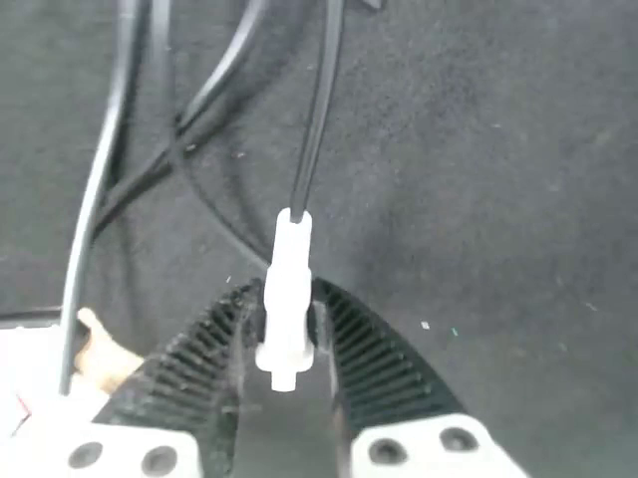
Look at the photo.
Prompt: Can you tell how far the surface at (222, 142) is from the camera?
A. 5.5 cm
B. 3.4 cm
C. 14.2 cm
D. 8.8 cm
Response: C

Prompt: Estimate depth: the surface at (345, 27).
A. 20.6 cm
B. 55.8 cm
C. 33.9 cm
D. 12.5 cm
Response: D

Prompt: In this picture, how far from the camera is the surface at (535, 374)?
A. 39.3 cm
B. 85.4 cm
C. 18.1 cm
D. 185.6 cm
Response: C

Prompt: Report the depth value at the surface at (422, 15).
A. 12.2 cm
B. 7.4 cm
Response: A

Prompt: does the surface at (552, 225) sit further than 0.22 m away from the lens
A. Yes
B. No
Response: B

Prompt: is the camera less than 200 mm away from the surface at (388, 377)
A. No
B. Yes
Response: B

